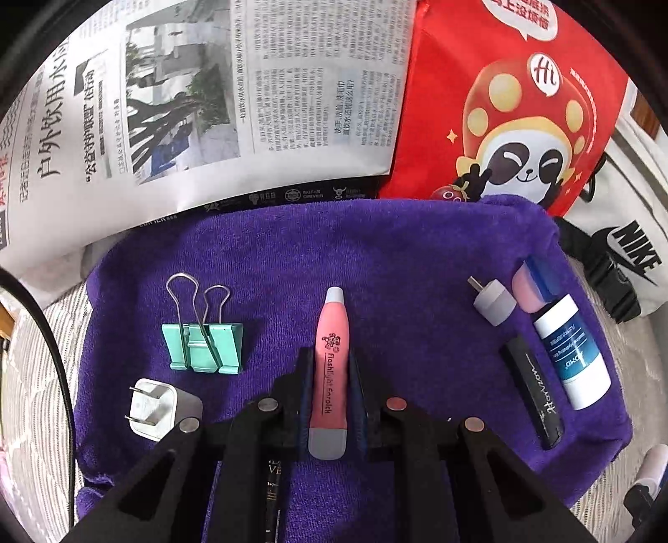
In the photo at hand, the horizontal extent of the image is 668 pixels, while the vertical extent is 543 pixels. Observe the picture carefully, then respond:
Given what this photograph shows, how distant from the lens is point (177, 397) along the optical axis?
89 millimetres

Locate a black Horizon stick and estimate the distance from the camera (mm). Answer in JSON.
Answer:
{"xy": [532, 390], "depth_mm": 107}

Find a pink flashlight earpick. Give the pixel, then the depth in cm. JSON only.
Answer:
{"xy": [331, 367], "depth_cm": 11.4}

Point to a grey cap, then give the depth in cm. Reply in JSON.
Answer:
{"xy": [495, 300], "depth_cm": 12.9}

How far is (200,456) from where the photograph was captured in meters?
0.056

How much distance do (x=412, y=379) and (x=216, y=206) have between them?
14.6 cm

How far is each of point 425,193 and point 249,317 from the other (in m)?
0.144

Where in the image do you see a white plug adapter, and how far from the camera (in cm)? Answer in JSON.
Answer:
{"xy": [160, 407], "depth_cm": 8.4}

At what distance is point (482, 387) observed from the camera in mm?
120

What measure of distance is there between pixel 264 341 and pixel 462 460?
0.356ft

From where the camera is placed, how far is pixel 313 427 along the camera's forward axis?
101 mm

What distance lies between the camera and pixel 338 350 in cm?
11.8

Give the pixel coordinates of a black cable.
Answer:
(54, 355)

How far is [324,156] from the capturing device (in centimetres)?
13.5

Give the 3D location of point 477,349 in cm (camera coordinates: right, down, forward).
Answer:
(8.8, 3.6, 13.2)

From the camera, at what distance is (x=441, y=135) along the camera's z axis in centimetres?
12.9

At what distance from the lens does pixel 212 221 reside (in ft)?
0.444

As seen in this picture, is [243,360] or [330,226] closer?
[243,360]

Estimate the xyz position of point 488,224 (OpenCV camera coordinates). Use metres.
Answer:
(0.117, -0.047, 0.158)

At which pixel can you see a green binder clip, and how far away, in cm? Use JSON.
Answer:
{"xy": [204, 345], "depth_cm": 11.4}

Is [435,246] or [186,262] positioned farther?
[435,246]

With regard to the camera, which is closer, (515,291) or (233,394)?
(233,394)
